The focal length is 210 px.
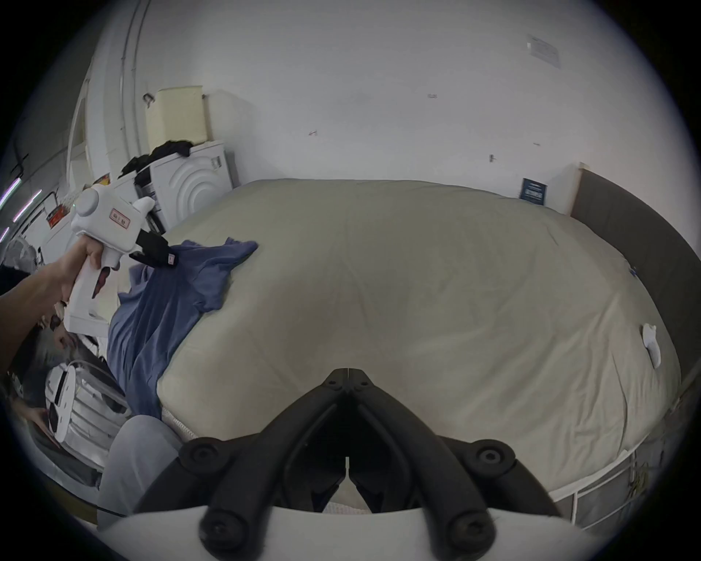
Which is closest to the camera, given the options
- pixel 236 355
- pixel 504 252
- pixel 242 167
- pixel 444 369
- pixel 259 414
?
pixel 259 414

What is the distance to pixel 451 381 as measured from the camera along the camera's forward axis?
207 mm

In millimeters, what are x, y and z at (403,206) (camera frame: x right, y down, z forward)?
(171, -240, 625)

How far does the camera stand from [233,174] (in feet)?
4.07

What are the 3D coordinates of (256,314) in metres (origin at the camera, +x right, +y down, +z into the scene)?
(-0.148, 0.053, 0.302)

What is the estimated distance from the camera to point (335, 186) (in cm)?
86.1

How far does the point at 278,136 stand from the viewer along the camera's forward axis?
1.02 m

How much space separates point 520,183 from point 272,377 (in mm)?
1356

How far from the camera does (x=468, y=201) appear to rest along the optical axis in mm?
684

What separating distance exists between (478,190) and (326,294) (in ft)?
3.17

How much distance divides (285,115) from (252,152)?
1.151ft

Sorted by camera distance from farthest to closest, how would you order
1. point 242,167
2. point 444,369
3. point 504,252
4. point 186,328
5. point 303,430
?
point 242,167
point 504,252
point 186,328
point 444,369
point 303,430

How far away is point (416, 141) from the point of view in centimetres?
87.5

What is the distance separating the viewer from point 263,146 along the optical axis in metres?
1.07

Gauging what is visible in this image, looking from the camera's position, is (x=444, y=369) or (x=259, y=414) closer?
(x=259, y=414)

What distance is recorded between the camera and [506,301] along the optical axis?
0.29 metres

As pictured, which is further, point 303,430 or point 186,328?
point 186,328

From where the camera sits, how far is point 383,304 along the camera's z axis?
0.31 meters

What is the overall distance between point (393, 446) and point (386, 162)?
1.18 meters

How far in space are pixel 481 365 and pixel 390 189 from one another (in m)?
0.75

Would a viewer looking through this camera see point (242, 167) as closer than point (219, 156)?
No

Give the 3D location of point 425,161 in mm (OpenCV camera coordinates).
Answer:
(389, -626, 928)

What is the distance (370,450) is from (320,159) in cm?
127.7
